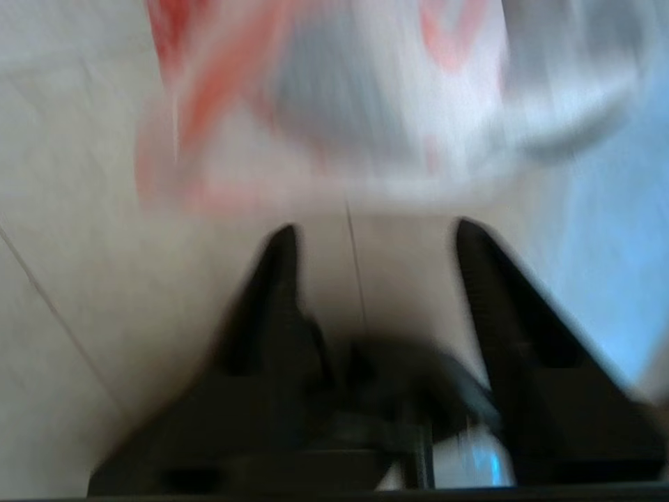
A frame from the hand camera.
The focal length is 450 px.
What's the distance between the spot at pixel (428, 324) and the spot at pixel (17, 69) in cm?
52.2 cm
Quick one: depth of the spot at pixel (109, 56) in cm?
34.6 cm
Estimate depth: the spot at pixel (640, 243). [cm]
70.5 cm
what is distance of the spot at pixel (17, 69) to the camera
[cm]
33.0 cm
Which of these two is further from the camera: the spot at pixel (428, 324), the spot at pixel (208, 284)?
the spot at pixel (428, 324)
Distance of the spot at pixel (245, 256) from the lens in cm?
47.7 cm
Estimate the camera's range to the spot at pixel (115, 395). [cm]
50.2 cm
